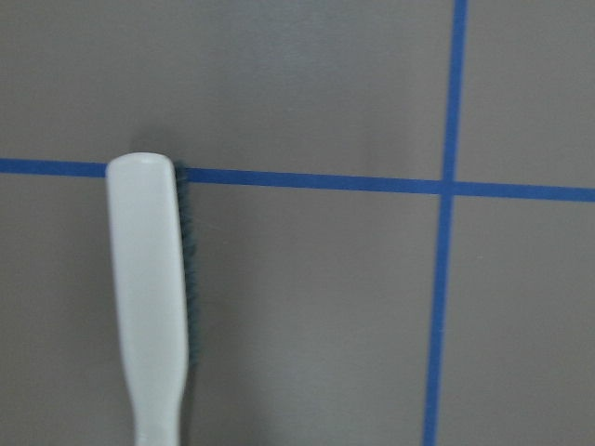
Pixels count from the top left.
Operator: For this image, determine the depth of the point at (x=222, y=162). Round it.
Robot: 32 cm
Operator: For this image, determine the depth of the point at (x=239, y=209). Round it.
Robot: 32 cm
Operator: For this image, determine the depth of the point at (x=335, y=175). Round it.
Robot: 32 cm
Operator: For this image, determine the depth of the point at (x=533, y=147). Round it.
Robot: 33 cm
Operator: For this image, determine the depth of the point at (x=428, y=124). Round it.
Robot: 33 cm
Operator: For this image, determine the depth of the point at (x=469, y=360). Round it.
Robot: 33 cm
